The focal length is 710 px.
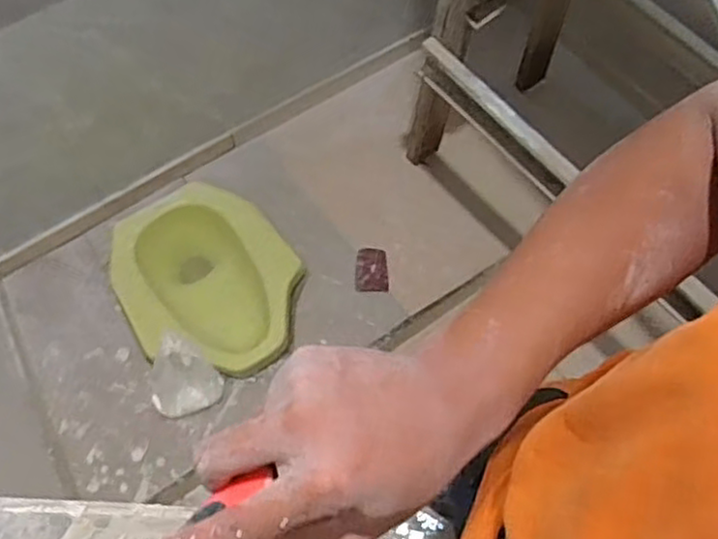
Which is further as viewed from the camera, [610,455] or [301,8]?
[301,8]

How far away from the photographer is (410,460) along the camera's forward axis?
1.040 feet

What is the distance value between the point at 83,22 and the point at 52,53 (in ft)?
0.26

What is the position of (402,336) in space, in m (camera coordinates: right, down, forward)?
(0.088, 0.136, 1.451)

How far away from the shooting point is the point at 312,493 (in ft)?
0.94

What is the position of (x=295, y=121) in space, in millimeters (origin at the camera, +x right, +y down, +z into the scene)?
(-142, -331, 1588)

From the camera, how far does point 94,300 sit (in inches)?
59.62

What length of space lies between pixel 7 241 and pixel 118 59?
1.475 feet

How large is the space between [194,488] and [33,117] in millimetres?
747

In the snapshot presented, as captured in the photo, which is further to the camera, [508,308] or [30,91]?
[30,91]

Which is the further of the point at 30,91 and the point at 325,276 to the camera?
the point at 325,276

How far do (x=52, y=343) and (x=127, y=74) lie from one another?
557mm

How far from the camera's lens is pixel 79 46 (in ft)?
4.09

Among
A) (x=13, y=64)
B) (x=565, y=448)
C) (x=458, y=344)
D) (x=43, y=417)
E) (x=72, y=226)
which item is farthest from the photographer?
(x=72, y=226)

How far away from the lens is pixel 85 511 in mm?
357

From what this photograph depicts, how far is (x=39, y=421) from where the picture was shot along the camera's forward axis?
1.35 metres

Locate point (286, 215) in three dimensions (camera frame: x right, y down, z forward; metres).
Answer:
(-0.164, -0.123, 1.617)

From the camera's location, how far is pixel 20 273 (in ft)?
4.92

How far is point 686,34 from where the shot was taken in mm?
1327

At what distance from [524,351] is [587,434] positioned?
0.231ft

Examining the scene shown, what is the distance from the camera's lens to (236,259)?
1506 millimetres

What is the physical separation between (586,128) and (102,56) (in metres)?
1.18

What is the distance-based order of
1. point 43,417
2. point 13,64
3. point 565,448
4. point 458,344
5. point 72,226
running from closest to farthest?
point 458,344, point 565,448, point 13,64, point 43,417, point 72,226
